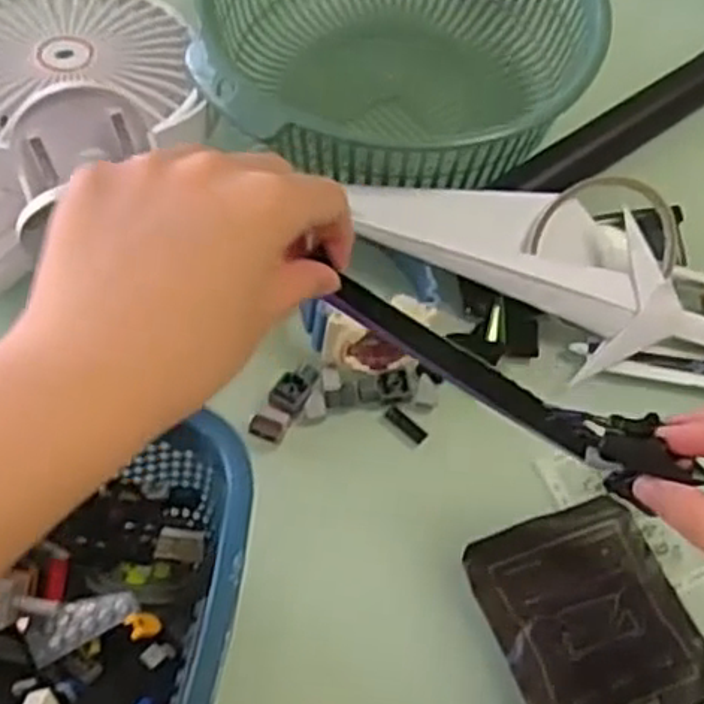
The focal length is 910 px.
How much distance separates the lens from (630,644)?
1.306 feet

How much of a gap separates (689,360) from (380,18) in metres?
0.302

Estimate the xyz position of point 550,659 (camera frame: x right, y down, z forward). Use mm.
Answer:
(86, 132, 391)

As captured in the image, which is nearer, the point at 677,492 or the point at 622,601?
the point at 677,492

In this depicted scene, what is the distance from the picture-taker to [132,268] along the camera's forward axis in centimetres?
25.4

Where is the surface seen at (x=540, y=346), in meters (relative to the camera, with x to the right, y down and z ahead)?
(0.102, -0.003, 0.488)

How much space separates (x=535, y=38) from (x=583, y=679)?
0.405m

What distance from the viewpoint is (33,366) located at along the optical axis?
0.795ft

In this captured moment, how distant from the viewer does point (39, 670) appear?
0.346 metres

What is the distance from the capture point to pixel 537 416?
1.117 ft

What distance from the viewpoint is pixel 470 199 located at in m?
0.489

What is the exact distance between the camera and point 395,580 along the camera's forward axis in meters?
0.458

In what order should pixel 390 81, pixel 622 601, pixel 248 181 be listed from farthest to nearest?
pixel 390 81 → pixel 622 601 → pixel 248 181

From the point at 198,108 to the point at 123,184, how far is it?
22.4 centimetres

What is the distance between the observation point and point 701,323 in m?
0.466

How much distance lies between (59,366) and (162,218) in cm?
5.1

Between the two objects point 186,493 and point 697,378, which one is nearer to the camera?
point 186,493

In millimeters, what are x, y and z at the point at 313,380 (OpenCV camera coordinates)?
(-19, 14, 456)

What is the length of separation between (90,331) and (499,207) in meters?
0.292

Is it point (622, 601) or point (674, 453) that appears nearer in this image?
point (674, 453)

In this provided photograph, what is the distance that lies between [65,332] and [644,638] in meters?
0.291

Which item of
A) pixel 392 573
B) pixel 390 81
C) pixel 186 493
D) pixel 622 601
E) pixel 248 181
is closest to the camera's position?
pixel 248 181

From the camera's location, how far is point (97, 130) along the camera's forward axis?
417 millimetres
